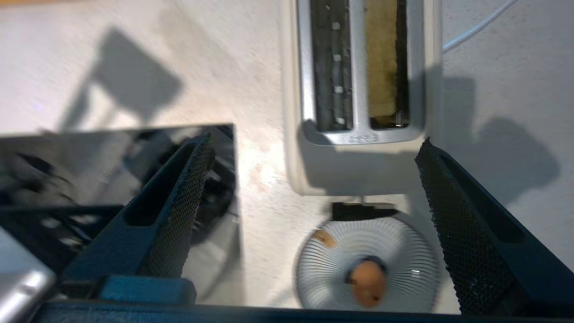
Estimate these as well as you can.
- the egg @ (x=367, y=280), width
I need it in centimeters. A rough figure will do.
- Something like 5 centimeters.
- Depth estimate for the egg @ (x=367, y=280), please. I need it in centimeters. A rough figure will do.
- The camera is 37 centimeters from the egg @ (x=367, y=280).
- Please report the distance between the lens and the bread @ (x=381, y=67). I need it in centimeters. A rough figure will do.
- Close to 22 centimeters.
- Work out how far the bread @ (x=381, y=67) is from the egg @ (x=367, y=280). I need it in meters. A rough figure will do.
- About 0.27 meters apart.
